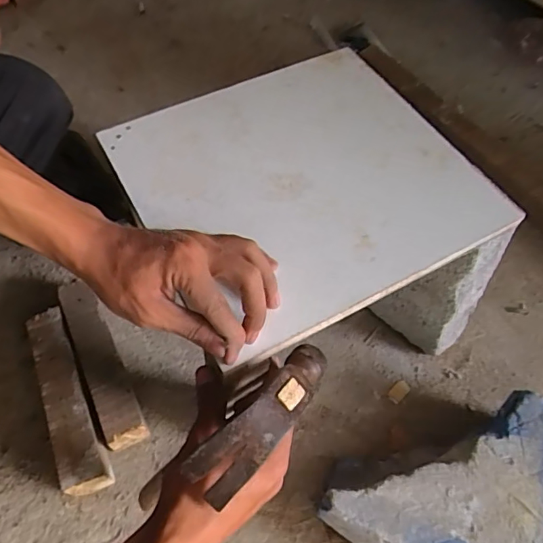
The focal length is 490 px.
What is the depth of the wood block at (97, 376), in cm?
54.3
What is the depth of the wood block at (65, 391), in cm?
52.0
